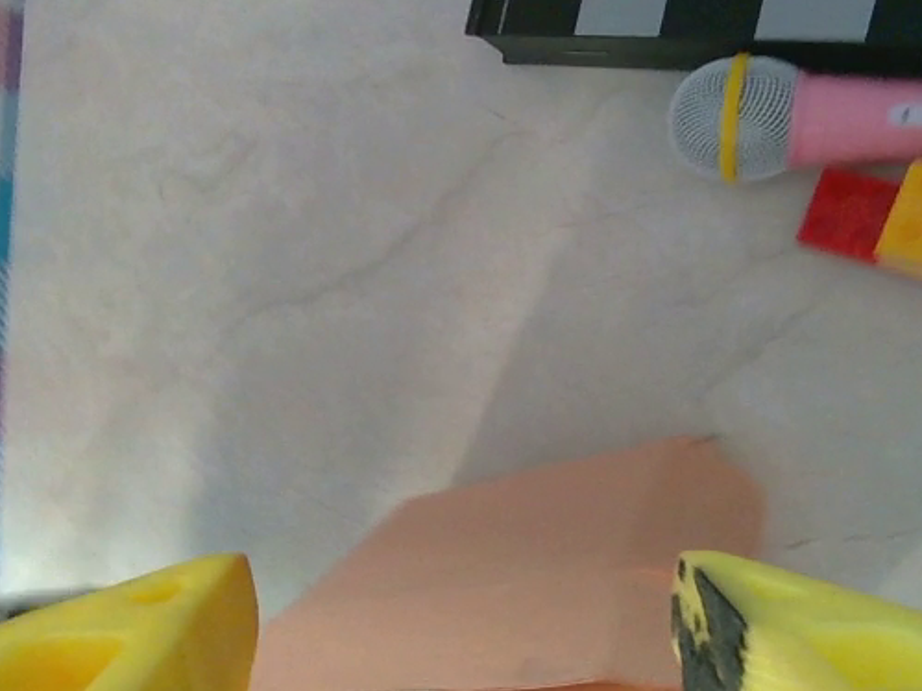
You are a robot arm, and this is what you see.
To come in line with the gripper, should the red-and-yellow block at pixel (906,222) be moved right or left in this photo?
Left.
Identify the direction, left or right, in which the pink microphone at pixel (847,115) must move to be horizontally centred in the picture.
Left.
Assuming the pink microphone at pixel (847,115) stays put, should the red-and-yellow block at pixel (906,222) be carried down or up in the picture to reach it?
Up.
Would advancing the gripper 0.1 m along its pointing direction carry the fingertips beyond the point level with the pink microphone at pixel (847,115)?
No.
